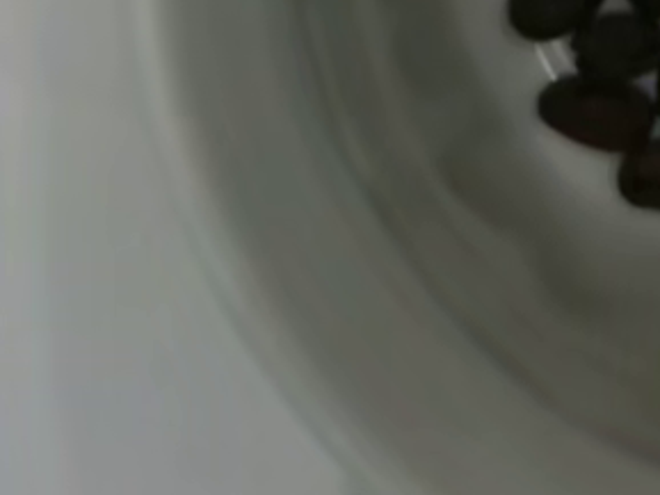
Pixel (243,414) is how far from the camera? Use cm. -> 19.8 cm.
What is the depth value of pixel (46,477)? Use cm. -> 21.4 cm.
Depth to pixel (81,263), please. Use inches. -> 8.0 in.
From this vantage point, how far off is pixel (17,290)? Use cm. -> 20.8 cm.
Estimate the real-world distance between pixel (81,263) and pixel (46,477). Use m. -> 0.036 m.
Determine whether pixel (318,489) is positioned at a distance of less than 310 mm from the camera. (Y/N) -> Y.
